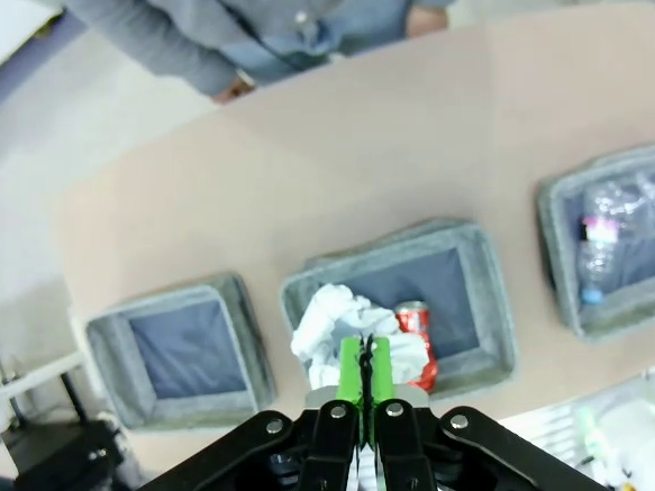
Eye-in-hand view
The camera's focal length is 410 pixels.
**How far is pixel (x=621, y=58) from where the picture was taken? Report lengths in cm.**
Roughly 47.8 centimeters from the viewpoint.

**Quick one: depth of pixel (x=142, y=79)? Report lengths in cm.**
Somewhere near 158.9 centimeters.

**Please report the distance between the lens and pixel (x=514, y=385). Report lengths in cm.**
Roughly 56.6 centimeters from the viewpoint.

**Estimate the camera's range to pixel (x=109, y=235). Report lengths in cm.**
The camera is 67.5 centimeters from pixel (x=109, y=235).

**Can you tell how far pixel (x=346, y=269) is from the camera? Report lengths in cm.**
Somewhere near 59.1 centimeters.

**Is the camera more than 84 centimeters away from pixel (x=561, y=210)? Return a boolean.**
False

